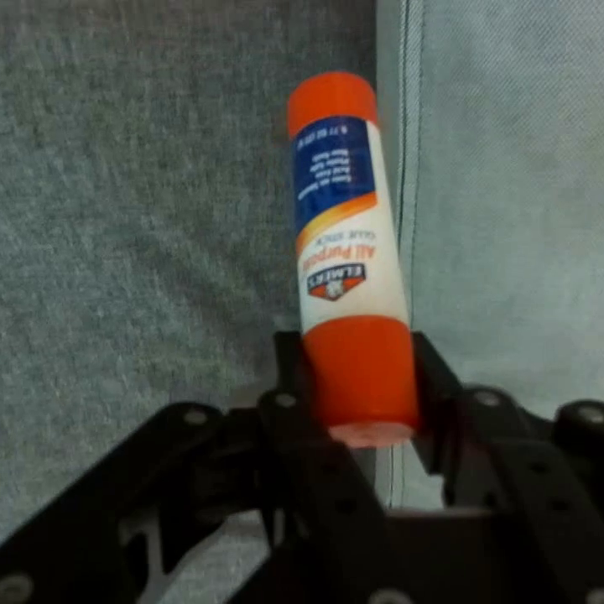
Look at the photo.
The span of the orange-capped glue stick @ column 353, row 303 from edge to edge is 2.6 cm.
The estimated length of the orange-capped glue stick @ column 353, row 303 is 10.6 cm.
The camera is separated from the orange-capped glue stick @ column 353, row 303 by 15.1 cm.
